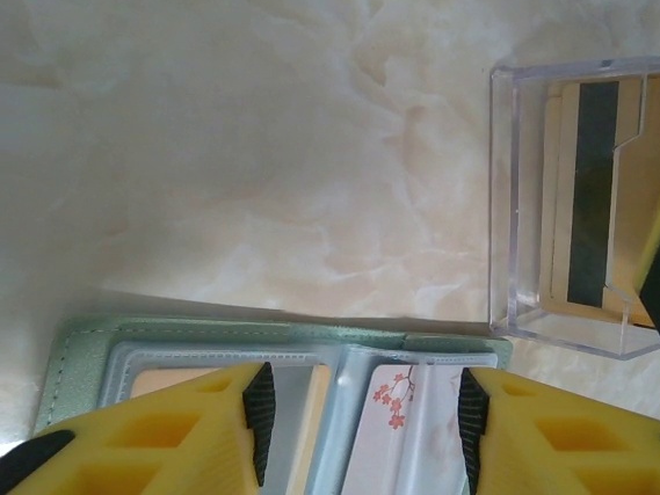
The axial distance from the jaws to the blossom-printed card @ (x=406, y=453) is 0.04m.
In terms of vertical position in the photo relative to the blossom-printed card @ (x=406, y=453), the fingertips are further up.
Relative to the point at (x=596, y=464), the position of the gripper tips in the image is higher.
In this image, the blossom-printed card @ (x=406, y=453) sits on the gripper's right.
